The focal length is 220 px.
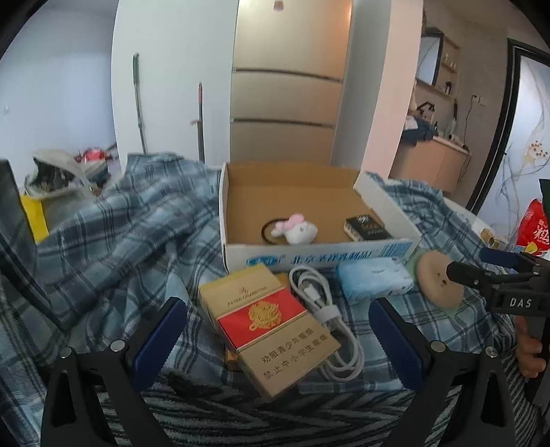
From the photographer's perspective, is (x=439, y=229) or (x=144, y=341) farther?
(x=439, y=229)

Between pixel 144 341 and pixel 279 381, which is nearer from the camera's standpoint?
pixel 144 341

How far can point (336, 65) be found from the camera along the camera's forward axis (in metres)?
0.814

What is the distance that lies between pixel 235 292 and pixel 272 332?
0.125 feet

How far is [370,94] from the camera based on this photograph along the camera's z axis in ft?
3.449

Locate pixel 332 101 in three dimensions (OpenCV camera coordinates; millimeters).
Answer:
(273, -597, 924)

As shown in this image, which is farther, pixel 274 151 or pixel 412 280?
pixel 274 151

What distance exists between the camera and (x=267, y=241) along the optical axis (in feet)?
0.822

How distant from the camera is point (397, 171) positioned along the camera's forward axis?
135.3cm

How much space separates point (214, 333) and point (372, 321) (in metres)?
0.115

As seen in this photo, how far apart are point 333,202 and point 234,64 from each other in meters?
0.842

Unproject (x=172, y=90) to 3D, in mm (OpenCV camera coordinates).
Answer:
(-693, -911, 1178)

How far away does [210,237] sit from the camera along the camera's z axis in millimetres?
248

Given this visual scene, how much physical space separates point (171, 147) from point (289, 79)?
3.325 feet

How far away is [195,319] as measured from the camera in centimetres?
15.3

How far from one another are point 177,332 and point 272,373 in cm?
5.5

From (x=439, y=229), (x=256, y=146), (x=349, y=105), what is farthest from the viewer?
(x=349, y=105)

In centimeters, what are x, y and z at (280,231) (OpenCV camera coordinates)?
(0.6, 0.9, 25.4)

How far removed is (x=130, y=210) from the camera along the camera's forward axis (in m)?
0.243

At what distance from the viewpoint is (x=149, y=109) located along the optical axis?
3.998ft

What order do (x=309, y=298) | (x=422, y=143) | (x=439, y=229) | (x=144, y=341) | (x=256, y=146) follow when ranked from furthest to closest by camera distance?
1. (x=422, y=143)
2. (x=256, y=146)
3. (x=439, y=229)
4. (x=309, y=298)
5. (x=144, y=341)

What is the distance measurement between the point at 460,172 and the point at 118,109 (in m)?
2.708

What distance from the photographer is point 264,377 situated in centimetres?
9.7
